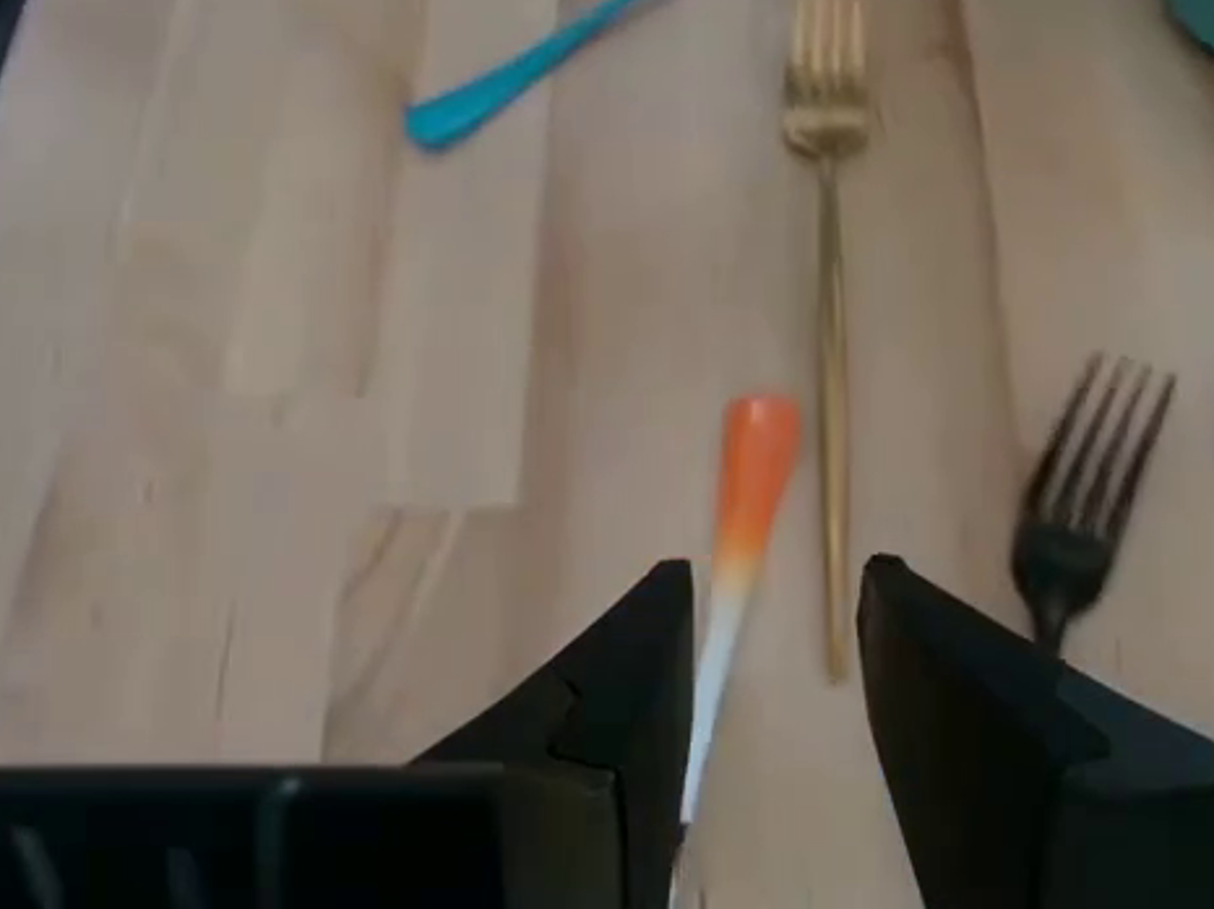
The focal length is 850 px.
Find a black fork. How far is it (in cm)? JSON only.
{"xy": [1085, 483], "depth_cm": 22.6}
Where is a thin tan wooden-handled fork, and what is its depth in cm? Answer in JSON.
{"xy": [824, 123], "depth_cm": 26.8}
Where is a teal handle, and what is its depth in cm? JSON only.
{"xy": [454, 113], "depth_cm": 27.4}
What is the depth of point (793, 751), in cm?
20.9
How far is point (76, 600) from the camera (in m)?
0.23
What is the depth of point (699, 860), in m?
0.20
